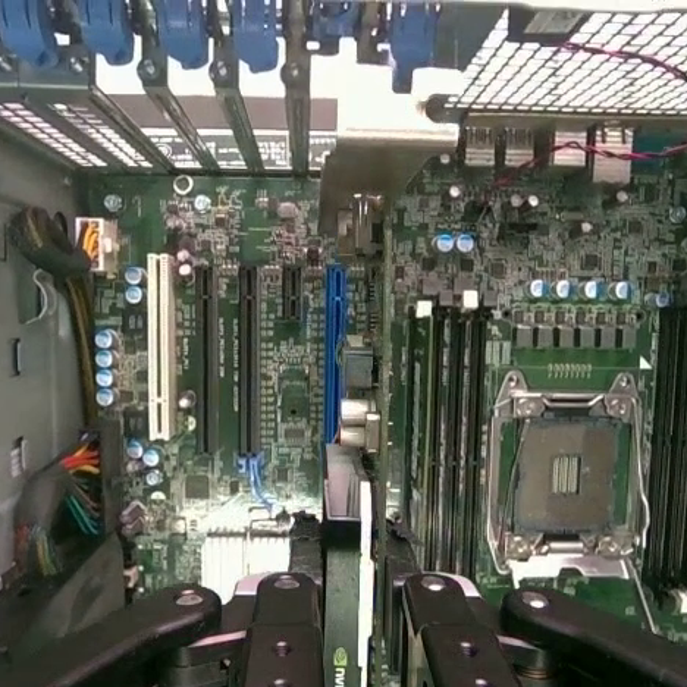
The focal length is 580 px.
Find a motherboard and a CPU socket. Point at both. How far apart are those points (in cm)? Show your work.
Motherboard: pixel (526, 351), depth ≈ 28.2 cm
CPU socket: pixel (565, 488), depth ≈ 28.7 cm
Gap across the image ≈ 7.1 cm
Depth gap = 28.7 − 28.2 = 0.5 cm
Total distance = √(gap across the image² + depth gap²) = √(7.1² + 0.5²) = 7.1 cm
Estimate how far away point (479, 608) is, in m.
0.104
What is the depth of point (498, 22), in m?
0.163
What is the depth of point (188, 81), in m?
0.167
